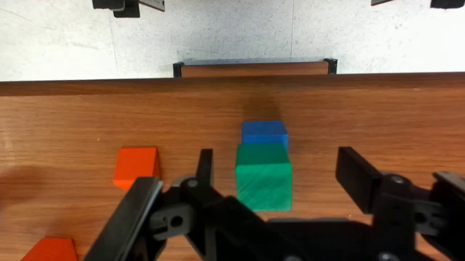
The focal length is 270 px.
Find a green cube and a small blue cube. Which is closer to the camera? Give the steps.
Green cube: pixel (263, 186), depth ≈ 15.1 cm
Small blue cube: pixel (264, 128), depth ≈ 18.2 cm
Depths: 15.1 < 18.2
Answer: green cube
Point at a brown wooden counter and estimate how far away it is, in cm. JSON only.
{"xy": [90, 119], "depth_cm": 20.6}
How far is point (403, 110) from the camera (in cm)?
18.7
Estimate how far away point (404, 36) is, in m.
0.862
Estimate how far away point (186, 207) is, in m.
0.107
